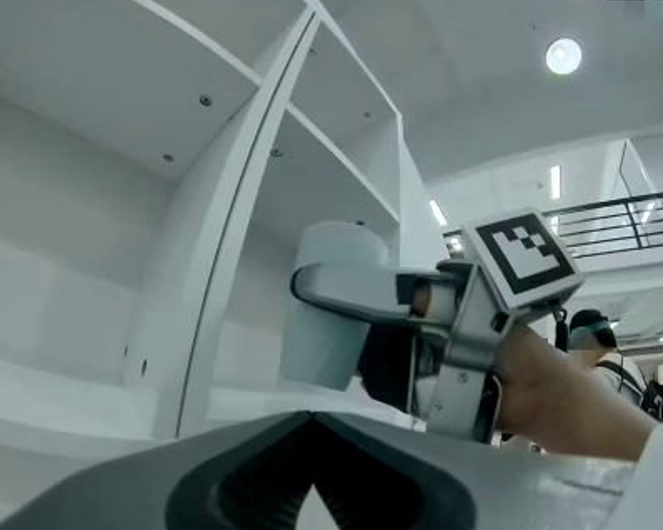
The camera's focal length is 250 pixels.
Q: How far away from the viewer does point (x=438, y=184) sit?
A: 422.3 cm
Q: Locate the cup and estimate the distance from the camera (centimetres).
A: (x=322, y=349), 16.3 cm
